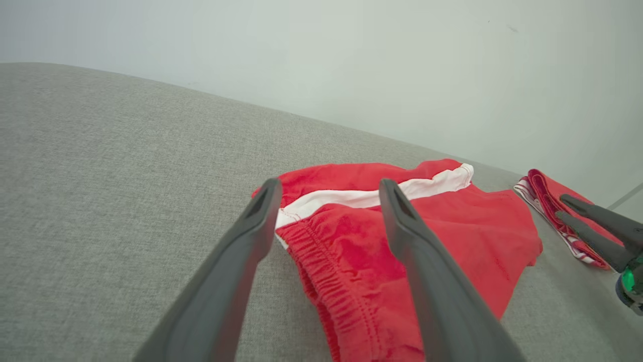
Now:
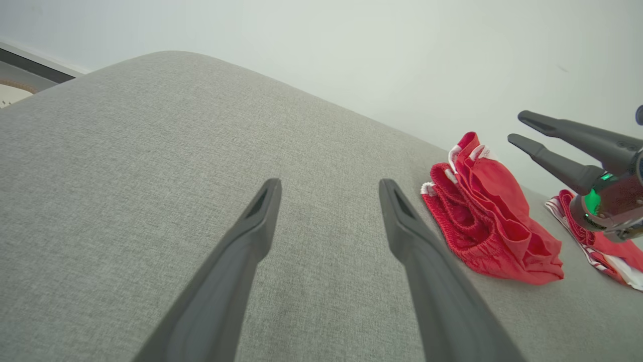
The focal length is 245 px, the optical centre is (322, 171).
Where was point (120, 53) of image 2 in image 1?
out of view
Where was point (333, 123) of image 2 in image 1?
[242, 139]
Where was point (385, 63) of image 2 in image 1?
[313, 41]
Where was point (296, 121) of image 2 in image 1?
[176, 151]
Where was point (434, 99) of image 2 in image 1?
[377, 78]
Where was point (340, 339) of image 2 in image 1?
out of view
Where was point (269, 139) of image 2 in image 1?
[111, 204]
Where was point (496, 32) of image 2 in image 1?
out of view
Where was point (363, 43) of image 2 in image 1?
[280, 17]
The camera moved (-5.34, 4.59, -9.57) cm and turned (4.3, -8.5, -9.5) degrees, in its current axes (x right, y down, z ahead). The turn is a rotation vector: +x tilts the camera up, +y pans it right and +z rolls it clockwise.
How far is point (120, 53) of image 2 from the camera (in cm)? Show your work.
In image 1: out of view, so can't triangulate
Estimated depth ≈ 53.5 cm
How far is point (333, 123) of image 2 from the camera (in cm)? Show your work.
In image 1: (242, 139)
Lens distortion: small
Without the rotation = (242, 139) rotated by (-4.3, 8.5, 9.5) degrees = (286, 149)
Disparity in x = 286 - 333 = -47 px
Pixels from centre = 286 - 322 = -36 px
Depth = (focal length * move right - pixels from centre * move ahead) / disparity = (245 * (-5.34) - (-36) * (-9.57)) / (-47) = (-1308.3 - 344.52) / (-47) = -1652.82 / (-47) = 35.2 cm
